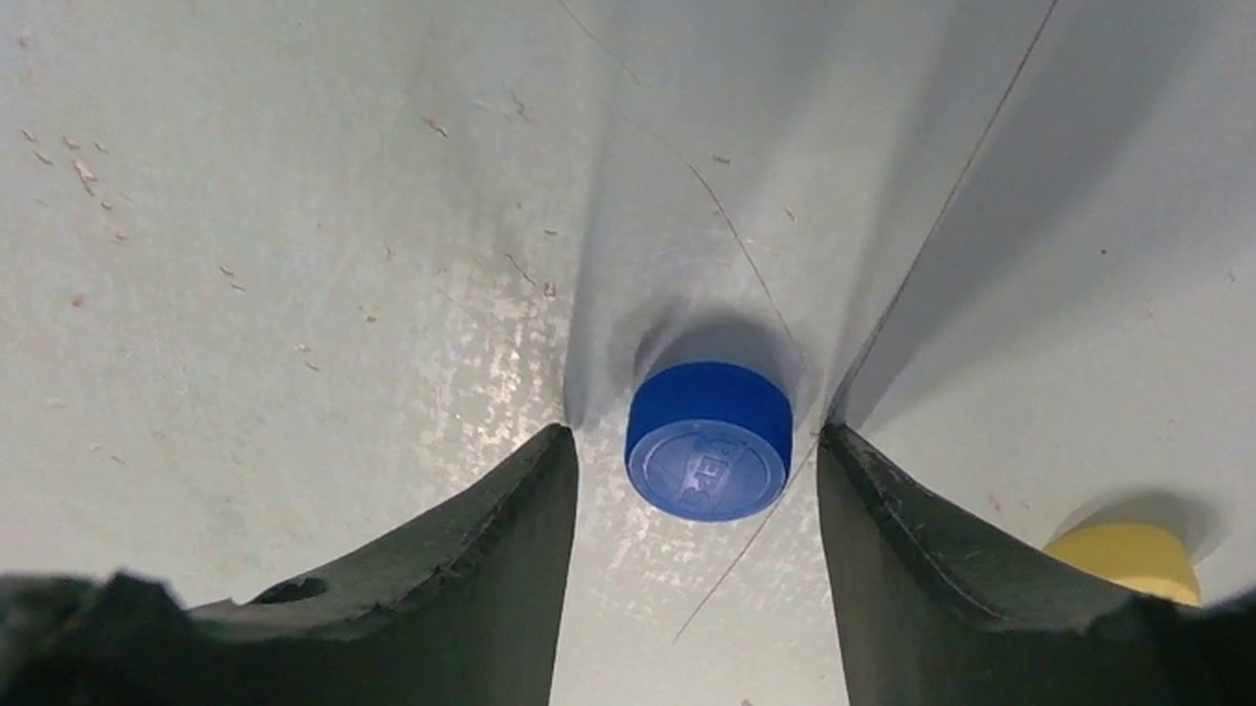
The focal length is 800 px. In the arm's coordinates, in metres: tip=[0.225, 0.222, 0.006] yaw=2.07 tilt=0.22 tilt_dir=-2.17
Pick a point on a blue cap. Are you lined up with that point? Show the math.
Blue cap: pixel (710, 440)
Going straight down, the gripper lands at: (693, 436)
Error right in the image ≈ 0.005 m
Error up in the image ≈ 0.011 m
Image right, in the arm's axes = (cos(yaw), sin(yaw)) = (cos(2.07), sin(2.07)) = (-0.479, 0.878)
Image up, in the arm's axes = (-sin(yaw), cos(yaw)) = (-0.878, -0.479)
Move = error right * image right + error up * image up = 0.005 * (-0.479, 0.878) + 0.011 * (-0.878, -0.479) = (-0.012, -0.001) m
Target = tip + move = (0.225, 0.222) + (-0.012, -0.001) = (0.213, 0.221) m
Distance to move = sqrt((-0.012)^2 + (-0.001)^2) = 0.012 m
Lined up (within 0.02 m)? 0.012 < 0.02, so yes
